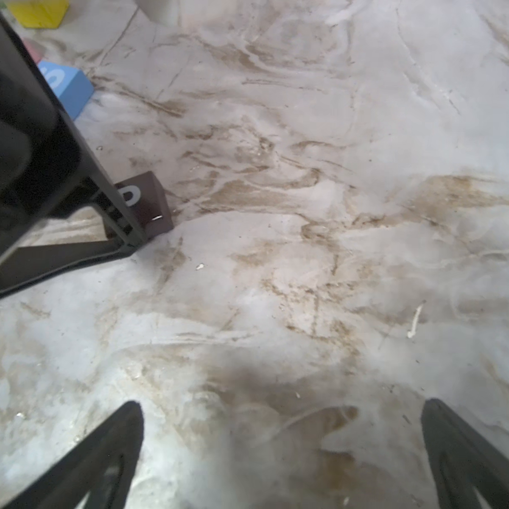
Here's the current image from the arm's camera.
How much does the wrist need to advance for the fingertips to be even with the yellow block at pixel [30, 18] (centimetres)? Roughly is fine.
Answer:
Something like 20 cm.
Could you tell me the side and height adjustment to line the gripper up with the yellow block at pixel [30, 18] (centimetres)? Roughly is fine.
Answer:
Slide 19 cm left and 14 cm up.
